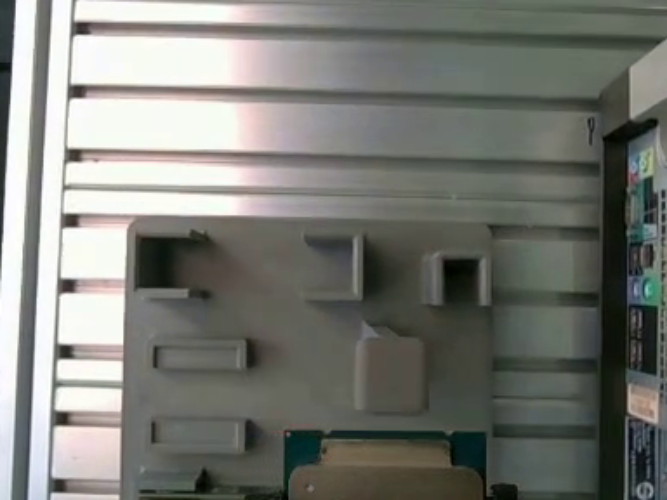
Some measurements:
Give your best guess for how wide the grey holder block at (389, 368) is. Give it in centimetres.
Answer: Width-wise, the grey holder block at (389, 368) comes in at 3 cm.
